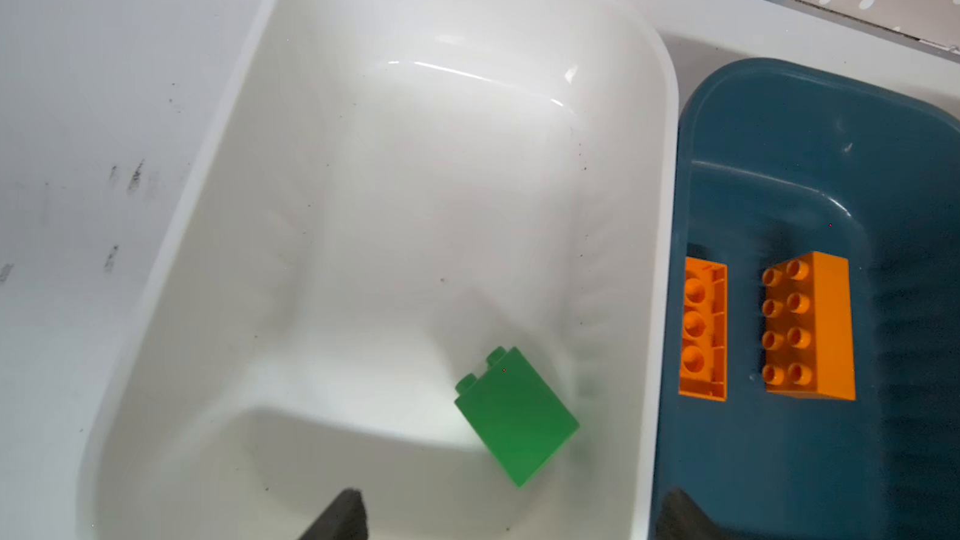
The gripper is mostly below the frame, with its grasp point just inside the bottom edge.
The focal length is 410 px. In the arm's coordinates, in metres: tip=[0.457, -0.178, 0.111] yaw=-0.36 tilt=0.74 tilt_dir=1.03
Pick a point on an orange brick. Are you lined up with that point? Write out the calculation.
Orange brick: at (809, 369)
Where the gripper would land if lowered straight down: (469, 452)
Gap right in the image ~ 0.152 m
Gap up in the image ~ 0.034 m
Image right, in the arm's axes = (cos(yaw), sin(yaw)) = (cos(-0.36), sin(-0.36)) = (0.936, -0.352)
Image up, in the arm's axes = (-sin(yaw), cos(yaw)) = (0.352, 0.936)
Move = gap right * image right + gap up * image up = 0.152 * (0.936, -0.352) + 0.034 * (0.352, 0.936) = (0.154, -0.022) m
New position = tip + move = (0.457, -0.178) + (0.154, -0.022) = (0.611, -0.200) m
Length of the move = sqrt(0.154**2 + (-0.022)**2) = 0.156 m
Lined up (within 0.02 m)? 0.156 >= 0.02, so no
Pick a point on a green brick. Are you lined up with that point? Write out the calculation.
Green brick: at (521, 420)
Where the gripper would land if lowered straight down: (469, 452)
Gap right in the image ~ 0.017 m
Gap up in the image ~ 0.015 m
Image right, in the arm's axes = (cos(yaw), sin(yaw)) = (cos(-0.36), sin(-0.36)) = (0.936, -0.352)
Image up, in the arm's axes = (-sin(yaw), cos(yaw)) = (0.352, 0.936)
Move = gap right * image right + gap up * image up = 0.017 * (0.936, -0.352) + 0.015 * (0.352, 0.936) = (0.021, 0.008) m
New position = tip + move = (0.457, -0.178) + (0.021, 0.008) = (0.478, -0.170) m
Length of the move = sqrt(0.021**2 + 0.008**2) = 0.022 m
Lined up (within 0.02 m)? 0.022 >= 0.02, so no
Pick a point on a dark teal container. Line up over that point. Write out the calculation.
Dark teal container: at (897, 506)
Where the gripper would land if lowered straight down: (469, 452)
Gap right in the image ~ 0.208 m
Gap up in the image ~ -0.027 m
Image right, in the arm's axes = (cos(yaw), sin(yaw)) = (cos(-0.36), sin(-0.36)) = (0.936, -0.352)
Image up, in the arm's axes = (-sin(yaw), cos(yaw)) = (0.352, 0.936)
Move = gap right * image right + gap up * image up = 0.208 * (0.936, -0.352) + (-0.027) * (0.352, 0.936) = (0.185, -0.098) m
New position = tip + move = (0.457, -0.178) + (0.185, -0.098) = (0.642, -0.276) m
Length of the move = sqrt(0.185**2 + (-0.098)**2) = 0.209 m
Lined up to begin with (within 0.02 m)? 0.209 >= 0.02, so no
